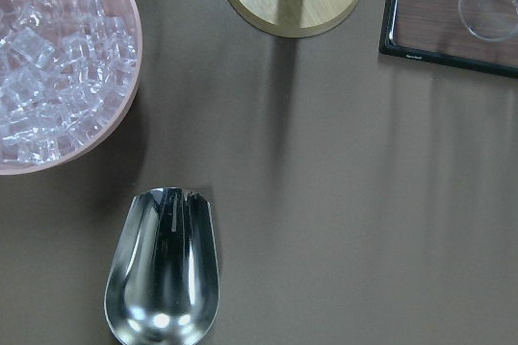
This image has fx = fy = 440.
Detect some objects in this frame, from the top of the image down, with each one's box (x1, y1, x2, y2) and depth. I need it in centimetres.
- clear ice cube: [11, 27, 56, 68]; 38.1 cm
- clear ice cube: [62, 34, 95, 61]; 38.9 cm
- clear ice cube: [3, 67, 44, 108]; 37.1 cm
- clear ice cube: [68, 113, 102, 145]; 36.2 cm
- clear ice cube: [28, 137, 61, 164]; 35.2 cm

